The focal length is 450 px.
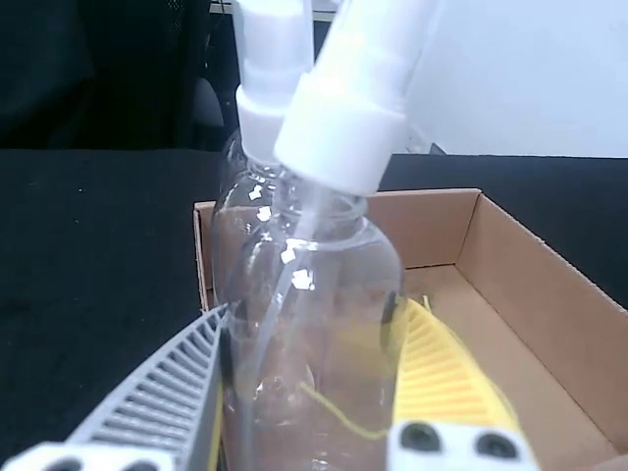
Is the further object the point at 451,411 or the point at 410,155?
the point at 410,155

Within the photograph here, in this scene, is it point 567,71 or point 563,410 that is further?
point 567,71

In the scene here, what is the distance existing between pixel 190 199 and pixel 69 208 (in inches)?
3.24

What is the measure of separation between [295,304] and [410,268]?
0.680ft

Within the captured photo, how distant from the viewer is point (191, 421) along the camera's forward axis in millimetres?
85

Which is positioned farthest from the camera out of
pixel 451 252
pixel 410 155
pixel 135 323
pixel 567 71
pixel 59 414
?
pixel 567 71

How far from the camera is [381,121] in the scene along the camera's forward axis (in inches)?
3.17

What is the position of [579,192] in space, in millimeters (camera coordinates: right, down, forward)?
(266, -37, 433)

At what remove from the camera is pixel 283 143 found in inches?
3.42

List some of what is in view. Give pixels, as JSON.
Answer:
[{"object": "upright clear bottle", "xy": [315, 294]}]

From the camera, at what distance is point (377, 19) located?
2.92 inches

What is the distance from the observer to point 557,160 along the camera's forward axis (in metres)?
0.499

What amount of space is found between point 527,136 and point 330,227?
99.8 cm

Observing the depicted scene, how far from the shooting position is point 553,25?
2.814ft

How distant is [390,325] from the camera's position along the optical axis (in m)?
0.101

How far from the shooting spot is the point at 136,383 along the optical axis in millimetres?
90

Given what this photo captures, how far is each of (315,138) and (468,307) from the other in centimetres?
21.2

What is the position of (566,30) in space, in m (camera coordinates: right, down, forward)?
(0.489, -0.371, 0.829)
